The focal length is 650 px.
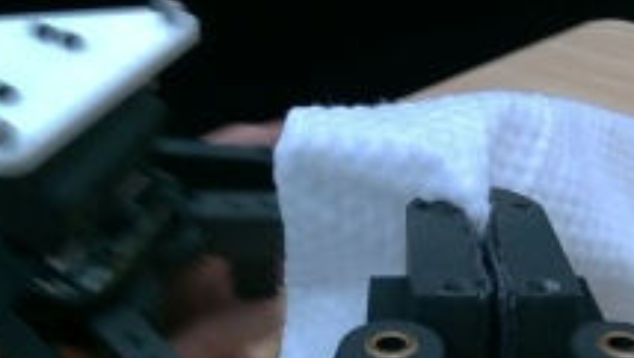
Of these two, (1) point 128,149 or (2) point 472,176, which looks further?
(1) point 128,149

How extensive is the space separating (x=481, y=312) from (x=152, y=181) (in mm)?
130

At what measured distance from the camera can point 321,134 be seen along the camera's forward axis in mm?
111

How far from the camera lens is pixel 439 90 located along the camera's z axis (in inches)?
22.24

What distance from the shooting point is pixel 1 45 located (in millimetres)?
148

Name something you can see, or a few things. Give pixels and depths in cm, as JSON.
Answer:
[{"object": "white wipe", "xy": [487, 164], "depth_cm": 10.5}]

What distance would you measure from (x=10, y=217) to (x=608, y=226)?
0.418ft

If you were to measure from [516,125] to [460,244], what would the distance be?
0.040m

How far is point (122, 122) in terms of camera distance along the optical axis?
0.519 ft

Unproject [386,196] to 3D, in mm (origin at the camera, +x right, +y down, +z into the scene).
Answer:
(12, 3, 106)

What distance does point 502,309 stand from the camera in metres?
0.077

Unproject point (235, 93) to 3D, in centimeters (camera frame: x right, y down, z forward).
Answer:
(-12.8, -13.9, 109.2)

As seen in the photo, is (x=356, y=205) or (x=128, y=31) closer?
(x=356, y=205)

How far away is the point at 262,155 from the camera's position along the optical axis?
0.205m

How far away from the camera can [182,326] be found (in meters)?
0.212

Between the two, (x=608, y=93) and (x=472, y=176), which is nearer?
(x=472, y=176)

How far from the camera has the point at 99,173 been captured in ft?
0.497

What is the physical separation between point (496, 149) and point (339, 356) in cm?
6.0
